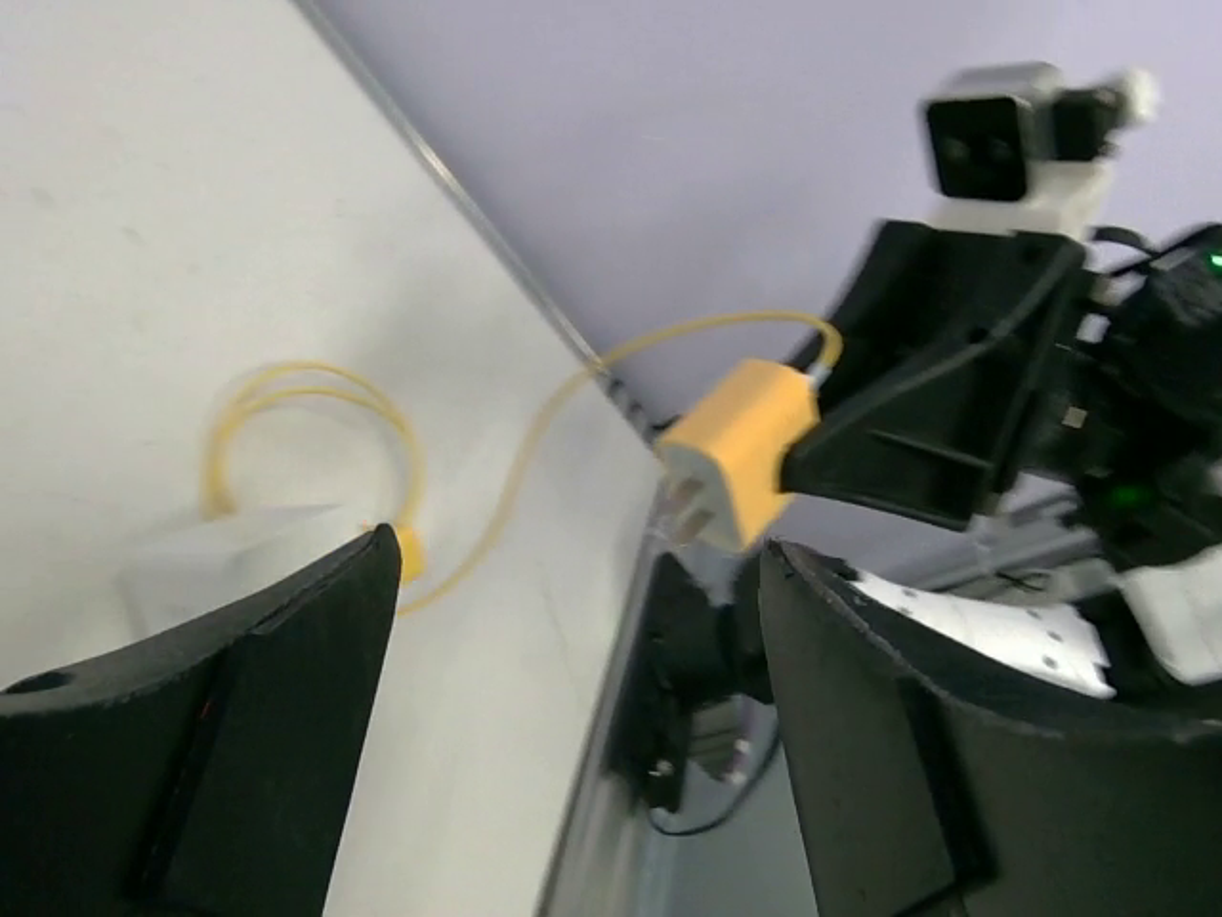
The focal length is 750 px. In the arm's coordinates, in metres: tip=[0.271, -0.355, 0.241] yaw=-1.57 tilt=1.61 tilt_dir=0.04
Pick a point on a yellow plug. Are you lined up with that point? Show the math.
Yellow plug: pixel (718, 453)
Going straight down, the gripper lands at: (101, 796)
Gap right in the image ≈ 0.045 m
Gap up in the image ≈ 0.054 m
Image right, in the arm's axes = (cos(yaw), sin(yaw)) = (cos(-1.57), sin(-1.57)) = (0.001, -1.000)
Image up, in the arm's axes = (-sin(yaw), cos(yaw)) = (1.000, 0.001)
Move = gap right × image right + gap up × image up = 0.045 × (0.001, -1.000) + 0.054 × (1.000, 0.001) = (0.054, -0.045) m
Goal = tip + move = (0.271, -0.355) + (0.054, -0.045) = (0.325, -0.400) m
Length of the move = √(0.054² + (-0.045)²) = 0.070 m
Lined up (within 0.02 m)? 0.070 ≥ 0.02, so no
